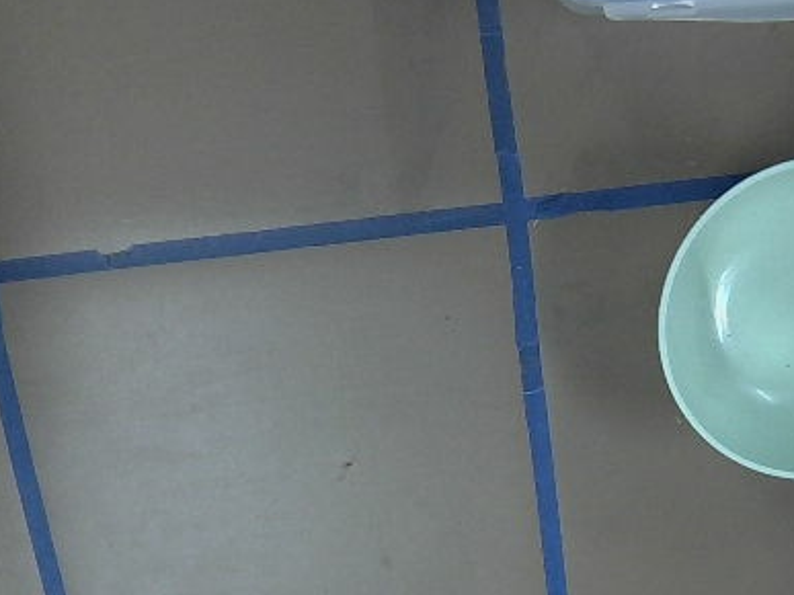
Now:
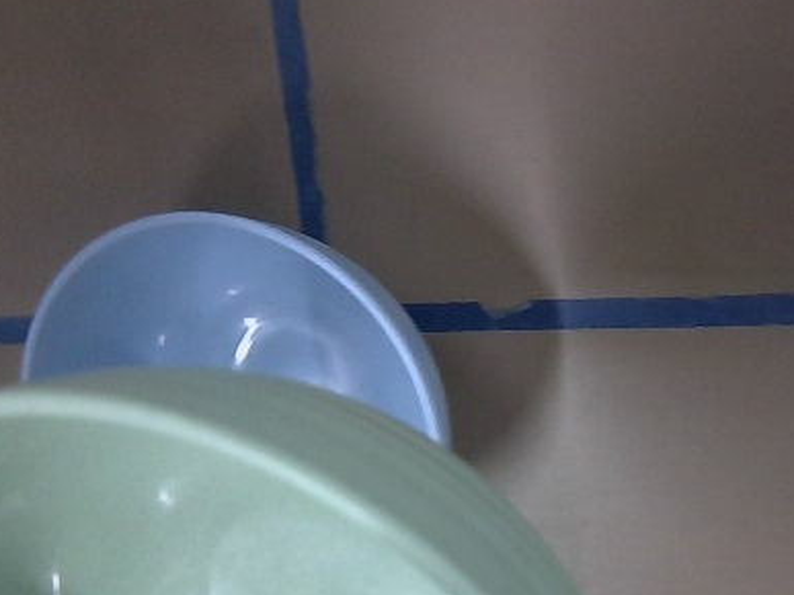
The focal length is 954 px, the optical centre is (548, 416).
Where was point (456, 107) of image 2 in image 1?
[63, 111]
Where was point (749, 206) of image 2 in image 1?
[274, 166]
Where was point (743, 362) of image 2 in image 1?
[288, 274]
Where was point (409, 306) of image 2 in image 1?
[45, 257]
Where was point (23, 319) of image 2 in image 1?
out of view
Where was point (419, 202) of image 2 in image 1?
[43, 179]
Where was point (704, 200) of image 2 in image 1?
[244, 164]
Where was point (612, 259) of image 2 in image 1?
[187, 210]
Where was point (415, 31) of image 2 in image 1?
[28, 60]
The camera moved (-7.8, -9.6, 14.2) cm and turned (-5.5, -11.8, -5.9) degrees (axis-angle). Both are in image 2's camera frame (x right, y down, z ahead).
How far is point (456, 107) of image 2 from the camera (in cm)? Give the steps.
Same point in image 1: (63, 111)
Lens distortion: small
With the camera's turn undone = (63, 111) rotated by (5.5, 11.8, 5.9) degrees = (313, -3)
Disparity in x = 313 - 456 = -143 px
Pixels from centre = 313 - 548 = -235 px
Depth = (focal length * move right - pixels from centre * move ahead) / disparity = (954 * (-7.8) - (-235) * 14.2) / (-143) = (-7441.2 - (-3337)) / (-143) = -4104.2 / (-143) = 28.7 cm
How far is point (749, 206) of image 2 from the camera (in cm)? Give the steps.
Same point in image 1: (274, 166)
Lens distortion: small
With the camera's turn undone = (274, 166) rotated by (5.5, 11.8, 5.9) degrees = (504, 59)
Disparity in x = 504 - 749 = -245 px
Pixels from centre = 504 - 548 = -44 px
Depth = (focal length * move right - pixels from centre * move ahead) / disparity = (954 * (-7.8) - (-44) * 14.2) / (-245) = (-7441.2 - (-624.8)) / (-245) = -6816.4 / (-245) = 27.8 cm
